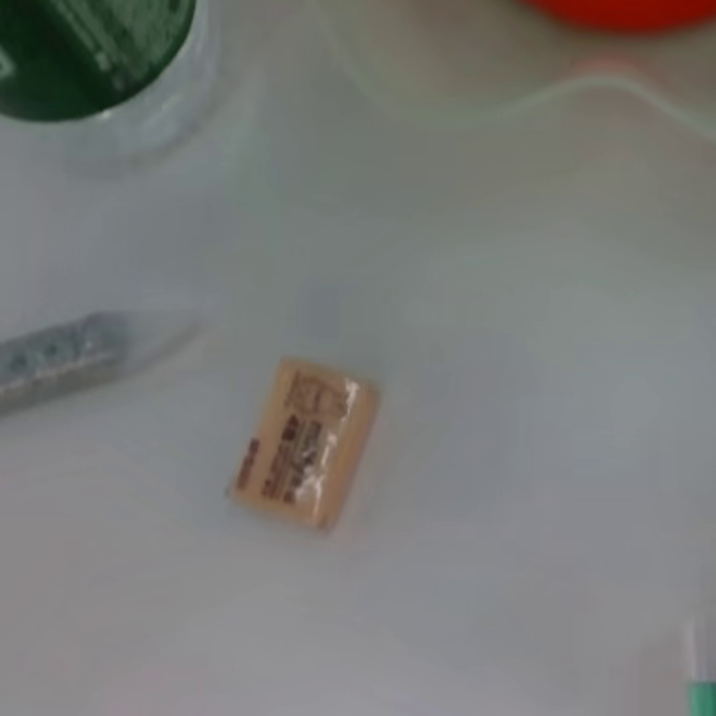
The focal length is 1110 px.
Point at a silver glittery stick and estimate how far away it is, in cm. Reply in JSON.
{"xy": [24, 374], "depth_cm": 24.3}
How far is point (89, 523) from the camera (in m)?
0.24
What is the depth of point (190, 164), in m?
0.27
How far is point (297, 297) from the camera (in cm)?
25.6
